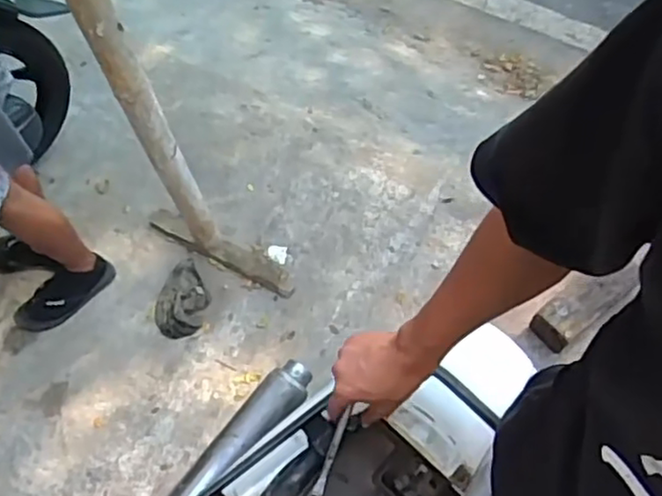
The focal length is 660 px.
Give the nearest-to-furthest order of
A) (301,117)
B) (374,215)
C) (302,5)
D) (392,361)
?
(392,361), (374,215), (301,117), (302,5)

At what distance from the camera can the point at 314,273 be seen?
1.80 metres

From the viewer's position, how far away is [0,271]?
73.43 inches

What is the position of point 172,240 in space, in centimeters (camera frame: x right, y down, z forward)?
(-45.5, -2.2, 190.7)

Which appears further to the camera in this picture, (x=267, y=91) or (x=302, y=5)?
(x=302, y=5)

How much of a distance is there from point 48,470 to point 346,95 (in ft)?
4.72

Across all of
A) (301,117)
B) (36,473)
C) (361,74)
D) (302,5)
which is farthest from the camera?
(302,5)

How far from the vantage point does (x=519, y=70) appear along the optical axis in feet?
7.95

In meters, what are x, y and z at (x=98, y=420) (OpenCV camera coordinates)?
(-0.570, 0.424, 1.624)

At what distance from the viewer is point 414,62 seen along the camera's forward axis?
2463mm

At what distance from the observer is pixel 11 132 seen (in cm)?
135.5

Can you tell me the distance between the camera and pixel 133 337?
1.73m

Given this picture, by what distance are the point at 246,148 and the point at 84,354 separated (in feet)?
2.52

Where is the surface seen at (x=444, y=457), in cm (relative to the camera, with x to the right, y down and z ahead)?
(13.4, 24.9, 78.0)

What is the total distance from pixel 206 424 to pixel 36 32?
1.19 meters

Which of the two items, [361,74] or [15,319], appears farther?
[361,74]

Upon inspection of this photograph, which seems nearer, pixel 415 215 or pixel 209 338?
pixel 209 338

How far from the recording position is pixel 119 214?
1.95 meters

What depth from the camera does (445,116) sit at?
2217mm

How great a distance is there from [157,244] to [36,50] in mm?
635

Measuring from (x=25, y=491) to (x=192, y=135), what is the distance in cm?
108.0

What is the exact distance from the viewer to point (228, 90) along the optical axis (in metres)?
2.24

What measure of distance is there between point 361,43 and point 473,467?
197.8 centimetres
